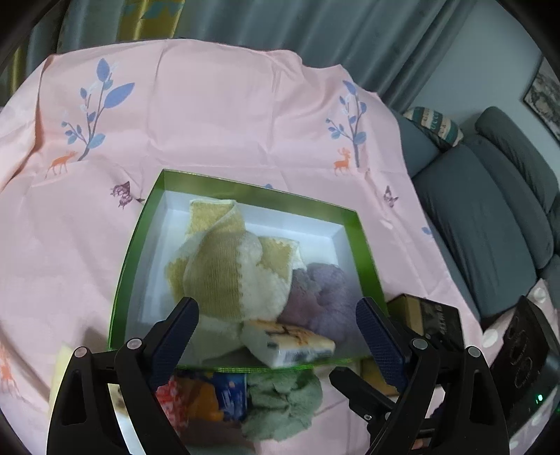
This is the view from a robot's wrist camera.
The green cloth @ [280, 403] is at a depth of 15 centimeters.
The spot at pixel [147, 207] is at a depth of 19 centimeters.
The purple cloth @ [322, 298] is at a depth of 23 centimeters.
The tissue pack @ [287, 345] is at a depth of 15 centimeters.
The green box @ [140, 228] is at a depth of 17 centimeters.
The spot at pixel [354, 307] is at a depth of 24 centimeters.
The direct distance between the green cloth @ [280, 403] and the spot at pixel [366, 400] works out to 10 centimeters.
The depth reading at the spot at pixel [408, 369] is 6 centimeters.
